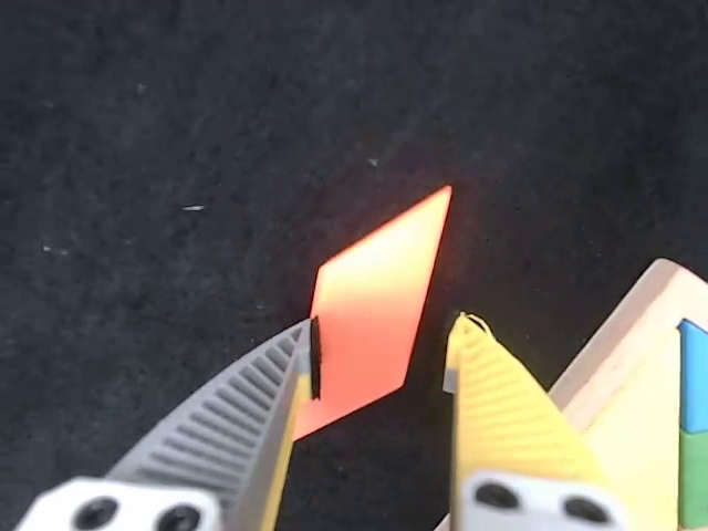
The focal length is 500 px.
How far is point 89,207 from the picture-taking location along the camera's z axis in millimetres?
108

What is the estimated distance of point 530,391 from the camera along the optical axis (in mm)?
99

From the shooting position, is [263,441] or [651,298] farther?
[651,298]

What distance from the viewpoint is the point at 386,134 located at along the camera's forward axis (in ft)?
0.363

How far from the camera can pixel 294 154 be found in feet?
0.359

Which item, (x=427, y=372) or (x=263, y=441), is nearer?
(x=263, y=441)

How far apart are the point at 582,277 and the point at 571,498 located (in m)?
0.067

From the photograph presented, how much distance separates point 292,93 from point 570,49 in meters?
0.061

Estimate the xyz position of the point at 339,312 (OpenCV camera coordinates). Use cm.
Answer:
(-0.1, 1.3, 11.9)

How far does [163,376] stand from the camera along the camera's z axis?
12.2 cm

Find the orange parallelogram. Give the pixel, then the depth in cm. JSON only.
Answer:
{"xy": [376, 304], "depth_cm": 11.9}

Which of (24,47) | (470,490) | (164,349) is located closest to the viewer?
(470,490)

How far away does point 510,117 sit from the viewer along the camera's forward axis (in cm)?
11.3

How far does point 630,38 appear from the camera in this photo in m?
0.111

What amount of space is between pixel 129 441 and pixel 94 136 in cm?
7.5

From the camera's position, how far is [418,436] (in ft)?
0.442

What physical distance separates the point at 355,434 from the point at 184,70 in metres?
0.096

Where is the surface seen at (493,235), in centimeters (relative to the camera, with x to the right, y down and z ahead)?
(3.6, -0.6, 12.0)
